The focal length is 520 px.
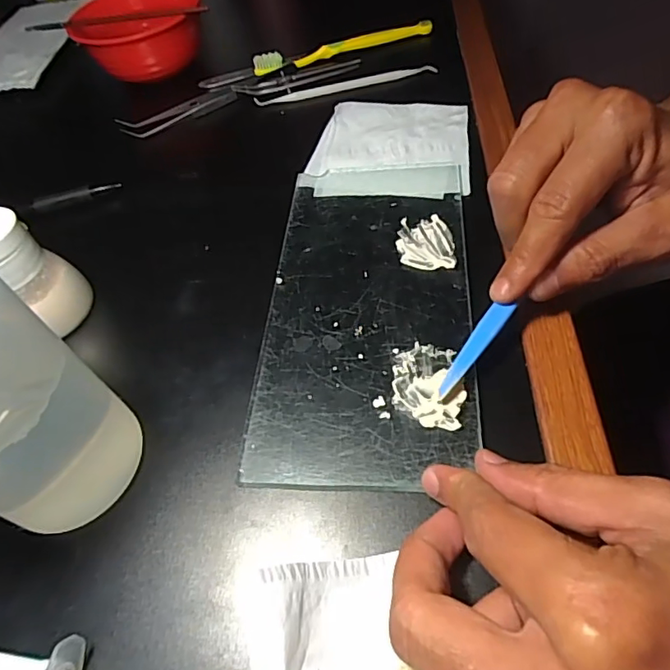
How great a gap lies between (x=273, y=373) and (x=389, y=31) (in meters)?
0.329

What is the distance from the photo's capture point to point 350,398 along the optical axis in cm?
23.5

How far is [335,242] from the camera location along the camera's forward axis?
29.1 centimetres

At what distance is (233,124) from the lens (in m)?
0.386

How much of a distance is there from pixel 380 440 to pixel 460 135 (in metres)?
0.214

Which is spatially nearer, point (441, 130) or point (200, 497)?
point (200, 497)

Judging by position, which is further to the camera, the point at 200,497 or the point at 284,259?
the point at 284,259

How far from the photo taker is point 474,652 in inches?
5.51

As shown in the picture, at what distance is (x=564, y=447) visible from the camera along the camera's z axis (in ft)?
0.690

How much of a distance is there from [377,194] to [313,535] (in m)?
0.196

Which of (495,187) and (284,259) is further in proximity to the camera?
(284,259)

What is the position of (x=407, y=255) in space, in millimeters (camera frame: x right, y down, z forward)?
(39, -43, 277)

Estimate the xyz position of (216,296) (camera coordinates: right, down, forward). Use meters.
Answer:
(-0.065, -0.022, 0.288)

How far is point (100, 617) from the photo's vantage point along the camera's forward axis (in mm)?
206

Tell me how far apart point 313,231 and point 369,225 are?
3.3 cm

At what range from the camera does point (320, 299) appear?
0.882ft

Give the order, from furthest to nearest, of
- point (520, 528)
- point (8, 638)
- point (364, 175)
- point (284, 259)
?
1. point (364, 175)
2. point (284, 259)
3. point (8, 638)
4. point (520, 528)

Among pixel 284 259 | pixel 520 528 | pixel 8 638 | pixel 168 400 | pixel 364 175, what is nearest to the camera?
pixel 520 528

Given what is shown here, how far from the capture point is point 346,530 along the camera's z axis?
0.208m

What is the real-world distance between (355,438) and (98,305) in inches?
6.72

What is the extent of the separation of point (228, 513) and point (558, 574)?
132 mm

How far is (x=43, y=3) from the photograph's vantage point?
0.567m

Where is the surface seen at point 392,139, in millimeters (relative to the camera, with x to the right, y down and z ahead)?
(38, -132, 337)
